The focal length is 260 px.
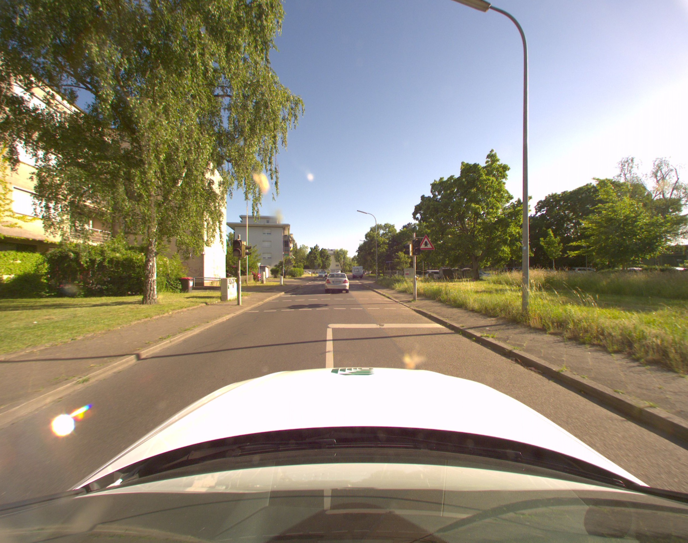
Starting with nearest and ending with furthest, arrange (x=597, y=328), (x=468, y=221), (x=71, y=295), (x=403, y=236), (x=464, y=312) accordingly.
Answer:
(x=597, y=328) → (x=464, y=312) → (x=71, y=295) → (x=468, y=221) → (x=403, y=236)

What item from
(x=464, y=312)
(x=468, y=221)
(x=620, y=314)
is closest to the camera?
(x=620, y=314)

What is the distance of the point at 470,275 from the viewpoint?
34.6 meters

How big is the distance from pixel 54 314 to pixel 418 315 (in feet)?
39.4

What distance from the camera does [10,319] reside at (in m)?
7.54

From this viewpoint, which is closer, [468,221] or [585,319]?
[585,319]

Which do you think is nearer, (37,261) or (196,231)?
(196,231)

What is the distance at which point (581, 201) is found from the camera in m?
44.0

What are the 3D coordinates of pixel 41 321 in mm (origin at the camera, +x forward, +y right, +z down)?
(7114, -8504, 1406)

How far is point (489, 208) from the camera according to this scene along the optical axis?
28.9 m

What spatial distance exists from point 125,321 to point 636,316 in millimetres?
12894

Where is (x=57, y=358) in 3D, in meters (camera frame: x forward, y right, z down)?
(4.66, -5.28, 1.58)

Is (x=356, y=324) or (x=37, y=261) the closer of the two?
(x=356, y=324)

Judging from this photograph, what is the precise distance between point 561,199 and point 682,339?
57.0 metres

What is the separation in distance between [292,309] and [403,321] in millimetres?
4790

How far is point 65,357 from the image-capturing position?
186 inches

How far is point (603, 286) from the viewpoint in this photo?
12.5 metres

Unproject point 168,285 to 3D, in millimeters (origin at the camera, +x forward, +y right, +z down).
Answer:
(16809, -11743, 994)

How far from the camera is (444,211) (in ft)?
85.4

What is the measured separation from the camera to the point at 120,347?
5299mm

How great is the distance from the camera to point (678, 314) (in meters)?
6.36

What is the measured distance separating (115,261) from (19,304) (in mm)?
3861

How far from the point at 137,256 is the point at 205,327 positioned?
42.7ft
